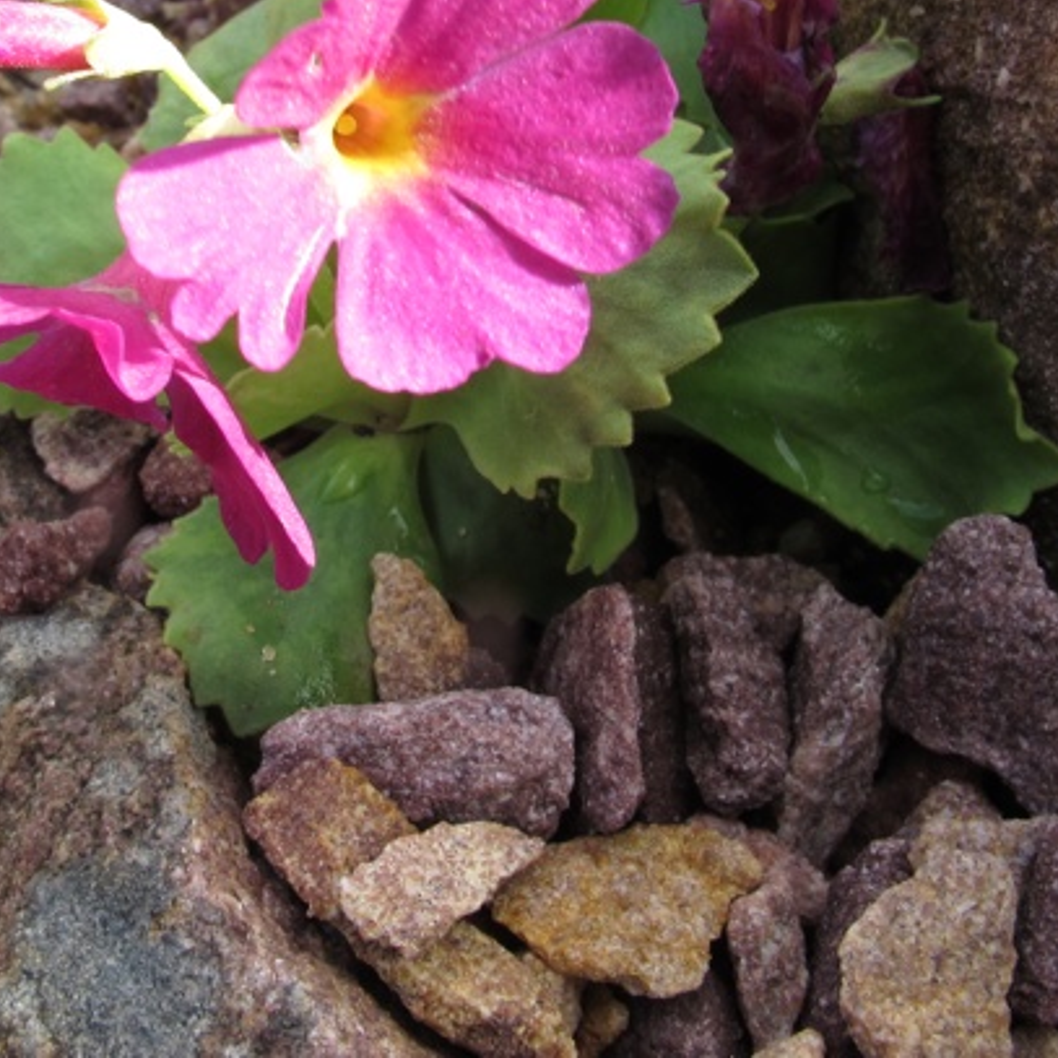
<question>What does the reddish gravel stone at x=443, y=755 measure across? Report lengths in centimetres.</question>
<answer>0.7 cm</answer>
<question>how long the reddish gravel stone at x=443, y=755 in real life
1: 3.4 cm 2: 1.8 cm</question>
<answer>2: 1.8 cm</answer>
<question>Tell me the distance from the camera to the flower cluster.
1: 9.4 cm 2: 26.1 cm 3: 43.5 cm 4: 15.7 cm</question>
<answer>4: 15.7 cm</answer>
